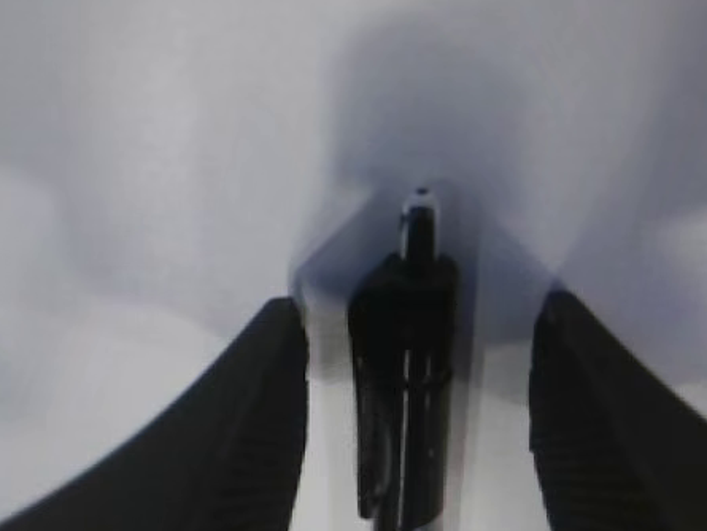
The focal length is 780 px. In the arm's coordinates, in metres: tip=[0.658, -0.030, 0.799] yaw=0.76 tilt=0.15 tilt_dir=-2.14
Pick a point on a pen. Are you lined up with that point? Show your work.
Pen: at (405, 399)
Spot straight below the gripper: (412, 316)
Gap right in the image ~ -0.001 m
Gap up in the image ~ -0.008 m
Image right, in the arm's axes = (cos(yaw), sin(yaw)) = (cos(0.76), sin(0.76)) = (0.725, 0.689)
Image up, in the arm's axes = (-sin(yaw), cos(yaw)) = (-0.689, 0.725)
Move = gap right * image right + gap up * image up = -0.001 * (0.725, 0.689) + (-0.008) * (-0.689, 0.725) = (0.005, -0.006) m
Target = tip + move = (0.658, -0.030) + (0.005, -0.006) = (0.663, -0.036) m
Distance to move = sqrt(0.005**2 + (-0.006)**2) = 0.008 m
Lined up (within 0.02 m)? 0.008 < 0.02, so yes
